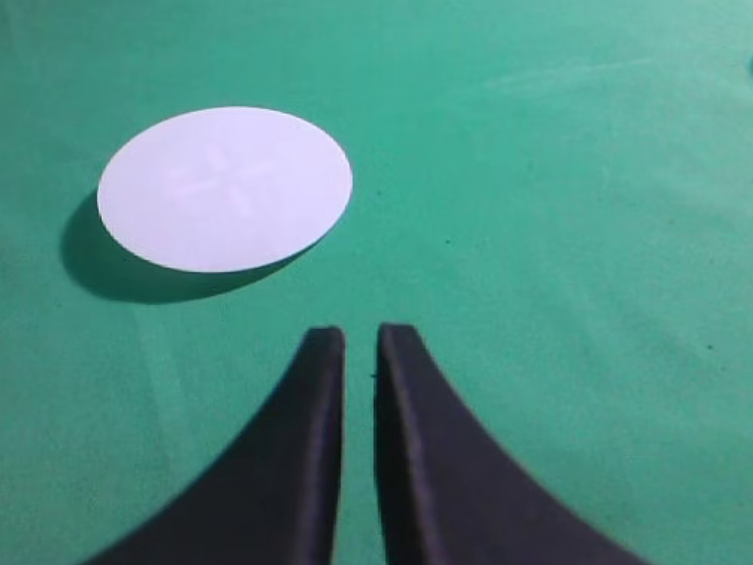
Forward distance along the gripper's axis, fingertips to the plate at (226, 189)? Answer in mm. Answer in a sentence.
In the pointing direction, the distance still to close between the jaws and the plate at (226, 189) is 220 mm.

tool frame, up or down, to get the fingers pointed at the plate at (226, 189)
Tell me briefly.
Move the gripper down.

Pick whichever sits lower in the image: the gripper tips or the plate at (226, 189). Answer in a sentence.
The gripper tips are lower in the image.

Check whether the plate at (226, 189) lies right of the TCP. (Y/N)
N

